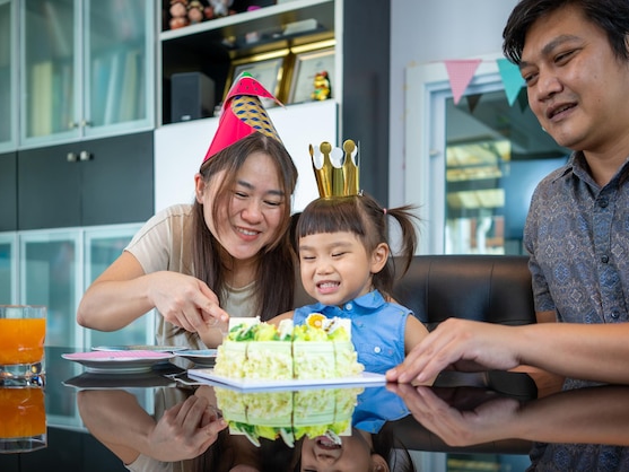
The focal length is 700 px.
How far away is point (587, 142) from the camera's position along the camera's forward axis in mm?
1321

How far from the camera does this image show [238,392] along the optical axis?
2.53 feet

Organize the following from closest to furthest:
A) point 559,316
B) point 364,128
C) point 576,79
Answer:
1. point 576,79
2. point 559,316
3. point 364,128

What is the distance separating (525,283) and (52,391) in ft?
3.78

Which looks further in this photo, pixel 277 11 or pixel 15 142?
pixel 15 142

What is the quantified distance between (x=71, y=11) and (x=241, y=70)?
3.49 ft

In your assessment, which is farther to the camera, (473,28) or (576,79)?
(473,28)

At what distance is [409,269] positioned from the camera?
5.81 ft

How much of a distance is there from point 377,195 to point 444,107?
55 cm

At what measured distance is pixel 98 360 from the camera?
3.32 feet

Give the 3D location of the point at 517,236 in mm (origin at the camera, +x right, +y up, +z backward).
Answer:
(922, -3, -3159)

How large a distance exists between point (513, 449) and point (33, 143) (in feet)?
13.0

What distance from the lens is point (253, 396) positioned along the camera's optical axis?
28.8 inches

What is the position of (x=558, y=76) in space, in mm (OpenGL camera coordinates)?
(448, 293, -1278)

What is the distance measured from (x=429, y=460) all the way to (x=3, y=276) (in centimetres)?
412

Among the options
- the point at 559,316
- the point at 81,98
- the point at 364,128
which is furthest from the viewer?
the point at 81,98

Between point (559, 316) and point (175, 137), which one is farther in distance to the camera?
point (175, 137)

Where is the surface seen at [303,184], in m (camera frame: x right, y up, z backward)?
(-0.05, 0.22, -3.02)

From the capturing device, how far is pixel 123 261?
1601 mm

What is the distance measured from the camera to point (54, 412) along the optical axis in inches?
27.4

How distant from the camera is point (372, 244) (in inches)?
58.4

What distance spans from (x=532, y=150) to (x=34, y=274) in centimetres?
281

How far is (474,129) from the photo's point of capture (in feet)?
10.6
